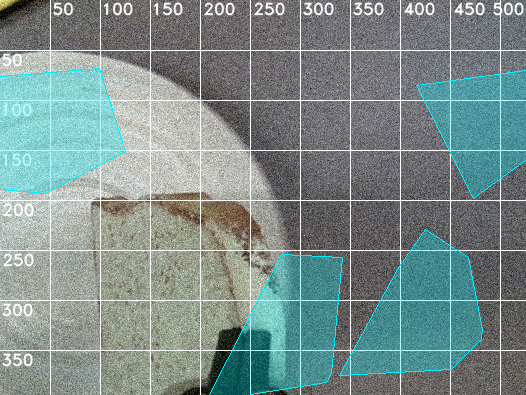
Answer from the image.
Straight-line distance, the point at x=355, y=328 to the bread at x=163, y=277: 233mm.
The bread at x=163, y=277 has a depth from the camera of 182mm.
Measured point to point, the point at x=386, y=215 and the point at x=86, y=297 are 224mm apart.
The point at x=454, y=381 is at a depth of 381mm.
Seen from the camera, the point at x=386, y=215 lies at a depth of 371mm.
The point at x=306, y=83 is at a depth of 364mm.
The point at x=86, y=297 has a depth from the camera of 356mm.
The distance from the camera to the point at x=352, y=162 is 368mm.
